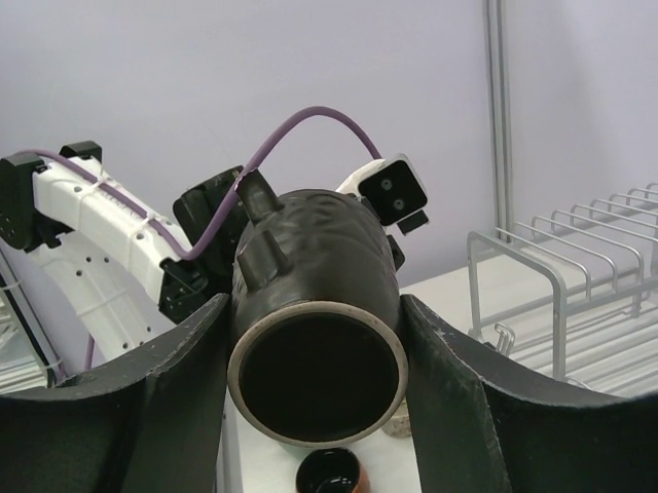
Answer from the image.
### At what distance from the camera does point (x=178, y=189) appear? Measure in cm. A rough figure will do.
74 cm

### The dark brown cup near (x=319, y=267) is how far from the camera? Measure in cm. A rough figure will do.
12 cm

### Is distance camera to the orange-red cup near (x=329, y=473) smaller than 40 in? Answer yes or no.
yes

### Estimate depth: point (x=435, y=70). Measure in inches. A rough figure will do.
32 in

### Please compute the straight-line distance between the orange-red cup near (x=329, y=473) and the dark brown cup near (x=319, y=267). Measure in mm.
423 mm

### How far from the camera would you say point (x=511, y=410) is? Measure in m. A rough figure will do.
0.06 m

